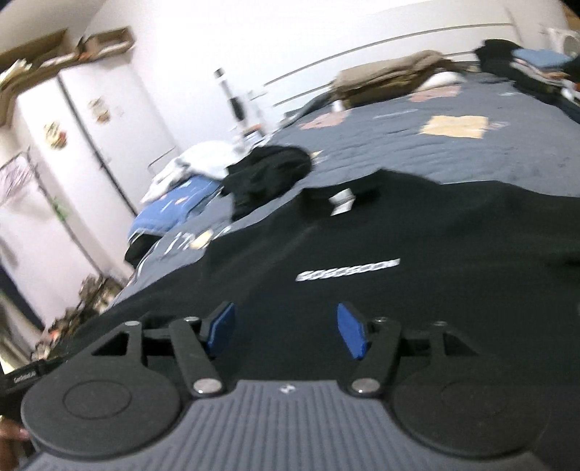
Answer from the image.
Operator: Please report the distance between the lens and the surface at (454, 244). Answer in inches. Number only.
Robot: 10.6
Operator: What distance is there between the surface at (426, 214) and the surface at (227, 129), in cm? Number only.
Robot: 200.9
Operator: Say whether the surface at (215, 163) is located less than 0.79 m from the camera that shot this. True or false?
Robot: false
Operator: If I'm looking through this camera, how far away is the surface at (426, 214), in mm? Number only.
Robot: 321
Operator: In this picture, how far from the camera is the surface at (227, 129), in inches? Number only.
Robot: 78.6
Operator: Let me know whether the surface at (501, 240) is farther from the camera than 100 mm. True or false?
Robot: true
